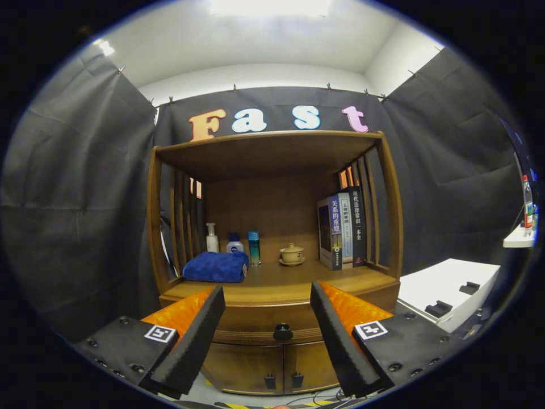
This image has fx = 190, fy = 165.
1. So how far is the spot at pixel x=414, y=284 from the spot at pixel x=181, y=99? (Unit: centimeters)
190.2 centimeters
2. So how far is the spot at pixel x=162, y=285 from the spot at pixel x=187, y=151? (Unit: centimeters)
40.6 centimeters
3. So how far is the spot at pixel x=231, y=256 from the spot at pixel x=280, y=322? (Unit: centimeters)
30.3 centimeters
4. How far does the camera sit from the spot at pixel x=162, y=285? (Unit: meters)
0.365 meters
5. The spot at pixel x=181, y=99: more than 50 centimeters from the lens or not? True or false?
true
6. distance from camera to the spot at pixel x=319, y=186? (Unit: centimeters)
75.5 centimeters
